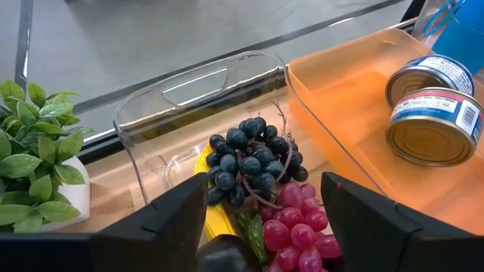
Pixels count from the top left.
Question: Give me the width of the red fruit @ [276, 231], please. Use a full sentence.
Answer: Width-wise, the red fruit @ [276, 231] comes in at 0.019 meters.

Question: Range to the red fruit @ [276, 231]? Use a full sentence.
Answer: The image puts the red fruit @ [276, 231] at a depth of 0.185 meters.

